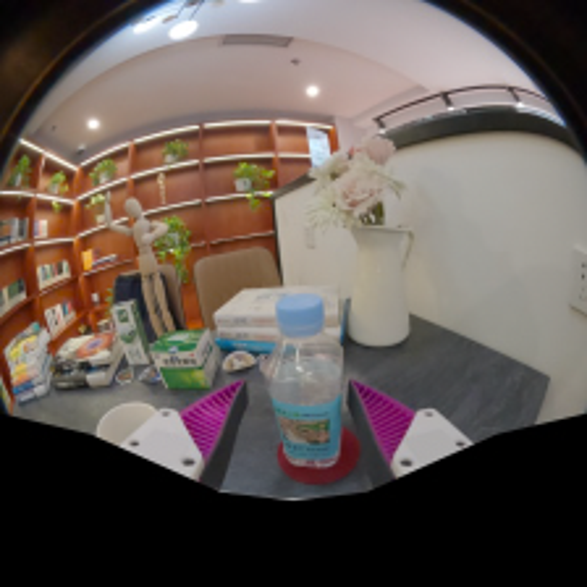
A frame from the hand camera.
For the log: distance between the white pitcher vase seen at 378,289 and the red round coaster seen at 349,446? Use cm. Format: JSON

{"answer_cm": 25.0}

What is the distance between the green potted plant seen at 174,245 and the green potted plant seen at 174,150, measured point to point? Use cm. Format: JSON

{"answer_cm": 98.9}

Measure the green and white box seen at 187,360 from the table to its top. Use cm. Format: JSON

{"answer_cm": 7.6}

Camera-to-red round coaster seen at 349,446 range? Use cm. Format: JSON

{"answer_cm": 19.5}

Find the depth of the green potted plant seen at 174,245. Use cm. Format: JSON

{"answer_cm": 194.7}

